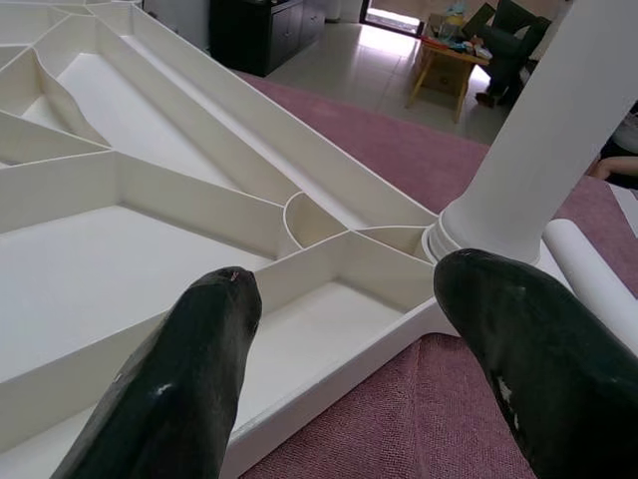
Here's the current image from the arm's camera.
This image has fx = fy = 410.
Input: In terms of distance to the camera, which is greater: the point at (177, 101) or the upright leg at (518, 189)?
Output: point at (177, 101)
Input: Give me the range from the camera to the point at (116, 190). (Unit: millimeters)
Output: 239
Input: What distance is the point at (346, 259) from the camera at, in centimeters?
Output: 22.1
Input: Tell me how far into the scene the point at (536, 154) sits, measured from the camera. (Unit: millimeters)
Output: 166
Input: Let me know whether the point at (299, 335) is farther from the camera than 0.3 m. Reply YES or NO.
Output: NO
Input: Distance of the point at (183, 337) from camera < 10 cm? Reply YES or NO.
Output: YES
